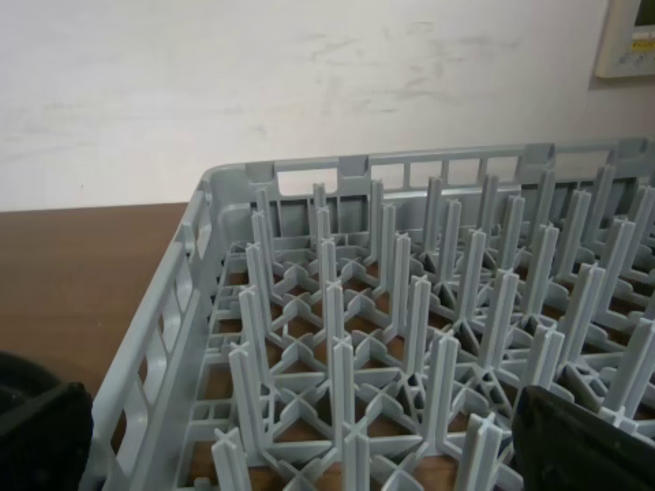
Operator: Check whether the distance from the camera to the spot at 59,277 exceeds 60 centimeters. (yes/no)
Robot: No
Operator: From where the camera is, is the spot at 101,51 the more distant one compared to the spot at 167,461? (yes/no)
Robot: Yes
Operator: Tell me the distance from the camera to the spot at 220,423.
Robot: 28.2 centimeters
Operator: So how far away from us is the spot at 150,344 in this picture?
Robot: 24.5 centimeters
